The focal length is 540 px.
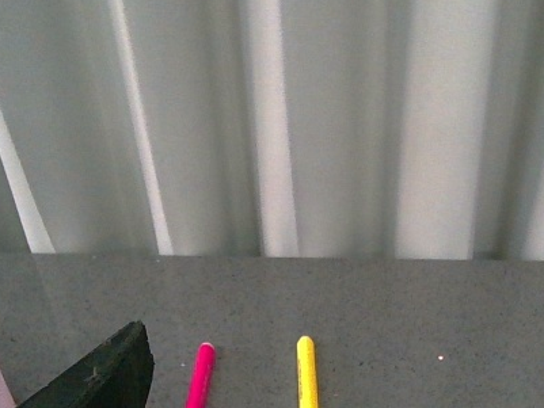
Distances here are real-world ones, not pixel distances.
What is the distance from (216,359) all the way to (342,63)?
31.9 centimetres

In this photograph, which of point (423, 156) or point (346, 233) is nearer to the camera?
point (423, 156)

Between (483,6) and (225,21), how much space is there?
256mm

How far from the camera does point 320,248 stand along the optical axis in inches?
26.05

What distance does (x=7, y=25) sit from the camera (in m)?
0.561

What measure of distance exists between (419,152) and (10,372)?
1.501 ft

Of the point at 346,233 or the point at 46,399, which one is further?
the point at 346,233

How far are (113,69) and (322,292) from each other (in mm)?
335

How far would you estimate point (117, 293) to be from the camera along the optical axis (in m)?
0.613

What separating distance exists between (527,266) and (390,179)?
19.0 centimetres

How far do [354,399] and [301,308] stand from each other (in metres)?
0.138

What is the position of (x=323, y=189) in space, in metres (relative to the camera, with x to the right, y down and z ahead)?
(0.060, -0.017, 0.619)

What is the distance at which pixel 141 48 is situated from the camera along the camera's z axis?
55.3 centimetres

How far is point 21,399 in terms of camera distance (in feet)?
1.585

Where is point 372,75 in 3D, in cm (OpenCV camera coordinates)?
(10.7, -13.6, 57.0)

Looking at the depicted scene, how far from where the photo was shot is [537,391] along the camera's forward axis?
1.432 ft

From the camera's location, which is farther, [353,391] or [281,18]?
[281,18]

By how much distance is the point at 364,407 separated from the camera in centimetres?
43.8

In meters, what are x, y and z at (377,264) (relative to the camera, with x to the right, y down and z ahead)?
(0.126, 0.072, 0.631)

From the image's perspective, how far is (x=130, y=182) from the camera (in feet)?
2.254

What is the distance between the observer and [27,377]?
0.506 meters

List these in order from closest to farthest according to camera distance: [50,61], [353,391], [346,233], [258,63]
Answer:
[353,391]
[258,63]
[50,61]
[346,233]

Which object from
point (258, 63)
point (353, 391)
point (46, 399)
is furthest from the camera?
point (258, 63)
